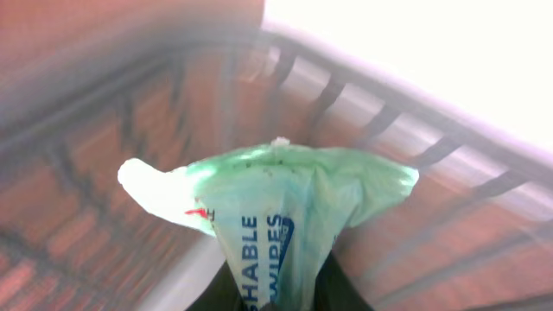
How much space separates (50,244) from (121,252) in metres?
0.06

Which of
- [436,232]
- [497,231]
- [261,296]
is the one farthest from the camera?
[436,232]

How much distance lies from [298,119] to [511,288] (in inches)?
6.93

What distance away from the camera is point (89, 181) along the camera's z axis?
0.14 m

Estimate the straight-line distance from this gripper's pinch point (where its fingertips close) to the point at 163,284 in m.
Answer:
0.24

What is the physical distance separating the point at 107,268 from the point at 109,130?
117mm

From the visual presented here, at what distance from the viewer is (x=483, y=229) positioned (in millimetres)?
178

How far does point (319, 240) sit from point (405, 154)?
126 millimetres

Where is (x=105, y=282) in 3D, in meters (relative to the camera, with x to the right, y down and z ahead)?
(-0.127, 0.093, 0.204)

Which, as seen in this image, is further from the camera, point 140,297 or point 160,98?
point 140,297

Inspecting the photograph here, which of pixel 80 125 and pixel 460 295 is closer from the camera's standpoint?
pixel 80 125

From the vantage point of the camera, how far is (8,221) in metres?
0.12

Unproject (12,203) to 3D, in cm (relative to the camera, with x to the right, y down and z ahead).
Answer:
(-11.0, 1.9, 11.4)

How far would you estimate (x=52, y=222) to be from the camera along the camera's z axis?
5.37 inches

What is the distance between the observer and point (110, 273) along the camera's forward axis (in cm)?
20.3

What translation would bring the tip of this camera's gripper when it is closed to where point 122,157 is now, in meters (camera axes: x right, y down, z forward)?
(-0.086, -0.033, 0.060)

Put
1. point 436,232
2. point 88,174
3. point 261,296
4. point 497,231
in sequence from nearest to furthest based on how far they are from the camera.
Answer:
point 261,296
point 88,174
point 497,231
point 436,232

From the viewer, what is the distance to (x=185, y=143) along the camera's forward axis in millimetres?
198

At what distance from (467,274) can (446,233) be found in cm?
3.5

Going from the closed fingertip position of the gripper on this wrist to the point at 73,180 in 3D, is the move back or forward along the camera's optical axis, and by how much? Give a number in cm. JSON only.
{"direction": "forward", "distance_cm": 3.9}

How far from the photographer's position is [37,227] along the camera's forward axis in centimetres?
13.1

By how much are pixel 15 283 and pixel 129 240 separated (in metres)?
0.07

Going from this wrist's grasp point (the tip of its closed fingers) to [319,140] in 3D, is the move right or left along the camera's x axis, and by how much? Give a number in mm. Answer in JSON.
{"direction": "right", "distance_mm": 30}

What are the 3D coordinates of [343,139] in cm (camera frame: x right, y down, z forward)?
(4.5, -1.2, 19.6)

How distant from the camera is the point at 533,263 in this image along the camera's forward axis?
0.17m

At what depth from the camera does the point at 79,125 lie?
12.3 centimetres

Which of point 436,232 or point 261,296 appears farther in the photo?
point 436,232
